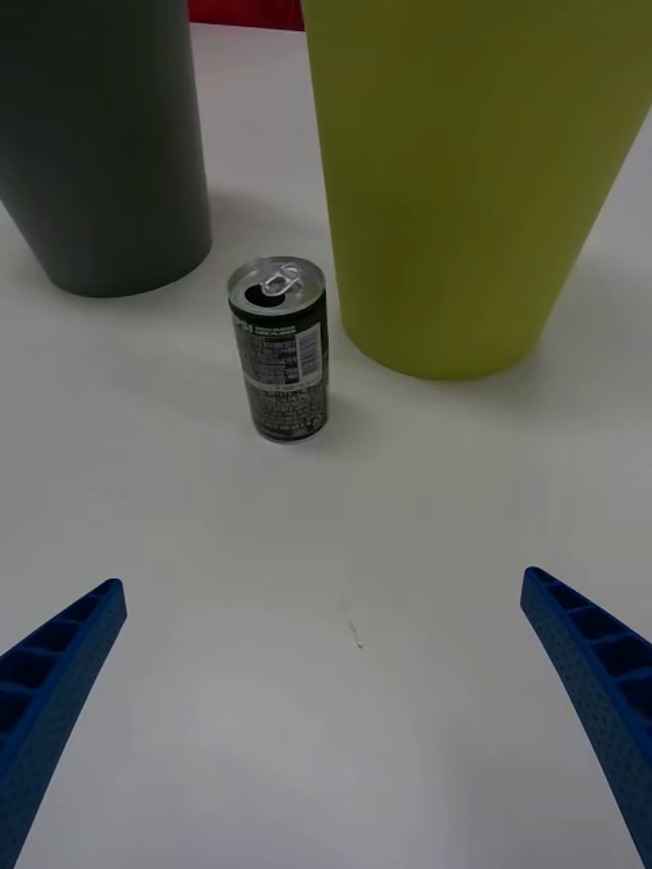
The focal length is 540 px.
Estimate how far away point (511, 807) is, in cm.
20.9
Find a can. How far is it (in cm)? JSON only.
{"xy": [279, 318], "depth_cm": 26.7}
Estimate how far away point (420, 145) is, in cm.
24.9
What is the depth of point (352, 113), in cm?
26.0
